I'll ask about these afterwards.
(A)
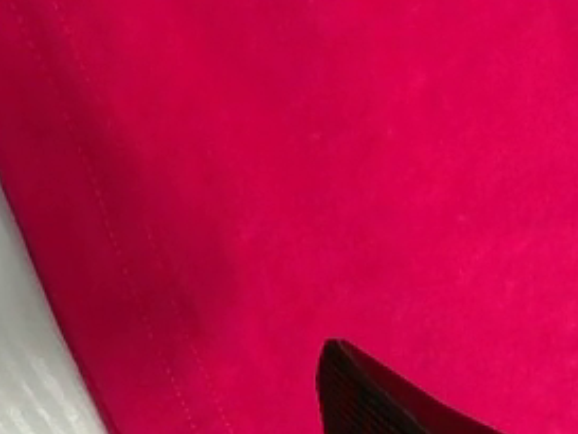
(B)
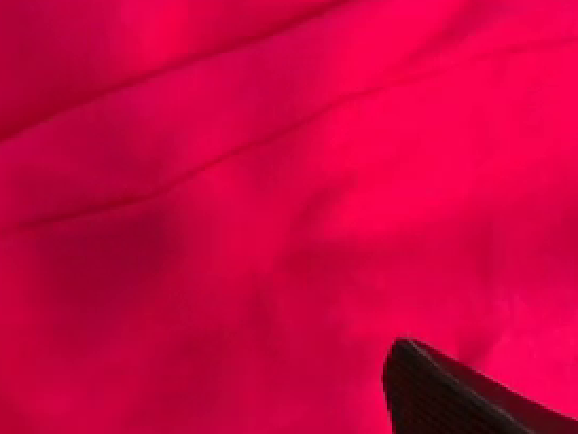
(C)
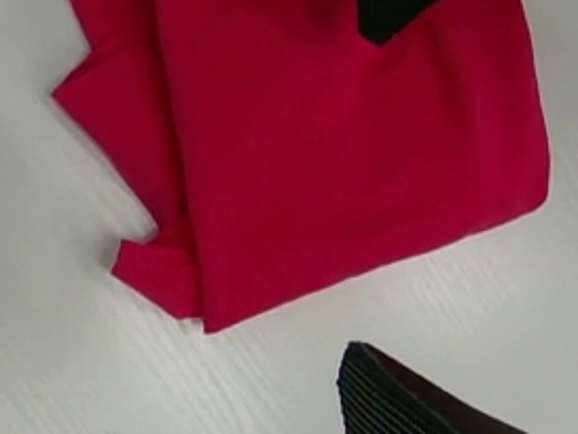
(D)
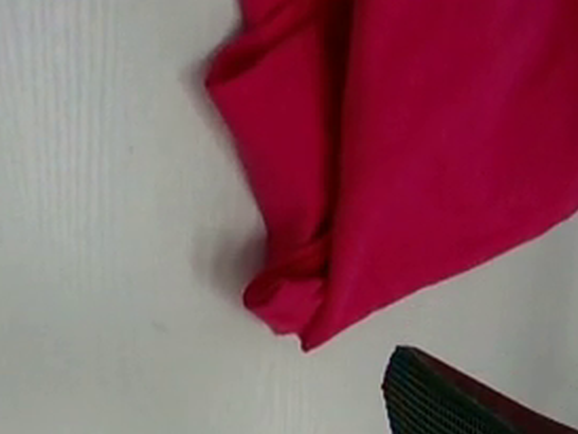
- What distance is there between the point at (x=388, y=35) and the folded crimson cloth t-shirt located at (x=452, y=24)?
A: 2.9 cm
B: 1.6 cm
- A: 2.9 cm
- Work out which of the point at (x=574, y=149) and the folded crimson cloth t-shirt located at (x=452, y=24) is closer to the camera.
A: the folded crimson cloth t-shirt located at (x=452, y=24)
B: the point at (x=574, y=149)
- A: the folded crimson cloth t-shirt located at (x=452, y=24)
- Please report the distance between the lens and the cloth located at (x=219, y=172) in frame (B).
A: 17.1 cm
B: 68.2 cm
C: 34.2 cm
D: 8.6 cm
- A: 17.1 cm
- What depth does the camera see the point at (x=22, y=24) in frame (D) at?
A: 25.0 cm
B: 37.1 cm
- A: 25.0 cm
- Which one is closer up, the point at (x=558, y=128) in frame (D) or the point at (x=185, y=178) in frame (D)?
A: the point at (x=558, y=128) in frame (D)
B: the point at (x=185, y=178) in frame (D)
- B: the point at (x=185, y=178) in frame (D)
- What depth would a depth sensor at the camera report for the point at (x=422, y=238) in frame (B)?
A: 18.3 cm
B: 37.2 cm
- A: 18.3 cm
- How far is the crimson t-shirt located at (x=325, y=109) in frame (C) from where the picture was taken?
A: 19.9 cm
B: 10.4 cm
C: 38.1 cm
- C: 38.1 cm
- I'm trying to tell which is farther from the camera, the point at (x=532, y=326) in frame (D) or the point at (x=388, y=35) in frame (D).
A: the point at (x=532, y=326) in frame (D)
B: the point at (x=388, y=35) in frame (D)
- A: the point at (x=532, y=326) in frame (D)
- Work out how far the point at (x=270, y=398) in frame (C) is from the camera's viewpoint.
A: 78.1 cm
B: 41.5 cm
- B: 41.5 cm
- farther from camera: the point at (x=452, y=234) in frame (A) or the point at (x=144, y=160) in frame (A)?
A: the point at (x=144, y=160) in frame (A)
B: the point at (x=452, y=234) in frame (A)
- B: the point at (x=452, y=234) in frame (A)
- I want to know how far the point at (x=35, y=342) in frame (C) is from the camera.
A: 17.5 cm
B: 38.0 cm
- B: 38.0 cm
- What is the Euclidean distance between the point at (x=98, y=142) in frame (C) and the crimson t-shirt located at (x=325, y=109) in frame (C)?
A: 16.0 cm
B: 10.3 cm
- B: 10.3 cm
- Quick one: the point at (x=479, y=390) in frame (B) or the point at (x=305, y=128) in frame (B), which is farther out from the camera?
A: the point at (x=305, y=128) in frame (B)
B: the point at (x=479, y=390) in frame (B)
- A: the point at (x=305, y=128) in frame (B)
